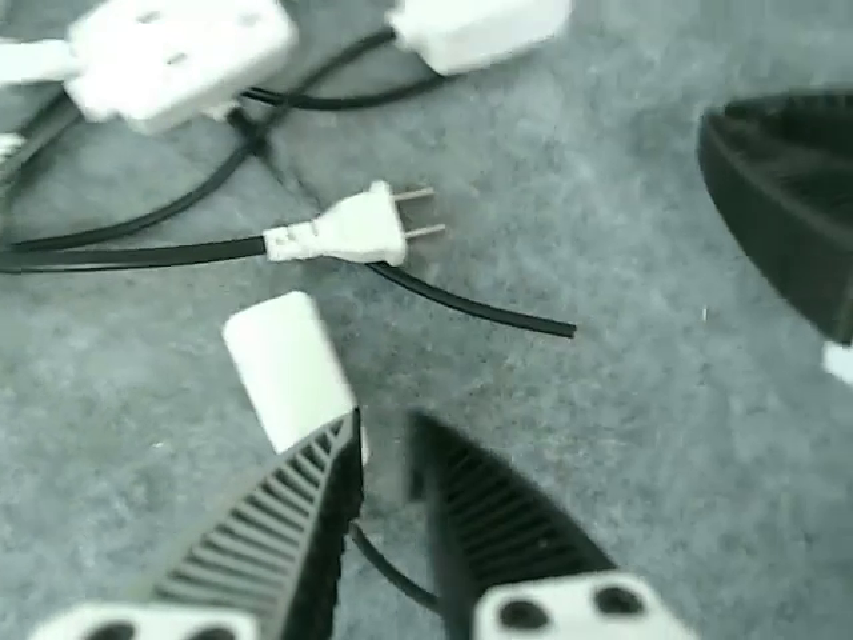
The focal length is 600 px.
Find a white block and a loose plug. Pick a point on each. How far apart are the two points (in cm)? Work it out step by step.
White block: pixel (287, 366), depth ≈ 16.8 cm
Loose plug: pixel (355, 228), depth ≈ 17.7 cm
Difference across the image ≈ 4.4 cm
Depth difference = 17.7 - 16.8 = 0.9 cm
Straight-line distance = √(difference across the image² + depth difference²) = √(4.4² + 0.9²) = 4.5 cm
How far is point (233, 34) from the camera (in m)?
0.16
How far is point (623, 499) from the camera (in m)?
0.19
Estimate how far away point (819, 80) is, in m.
0.22
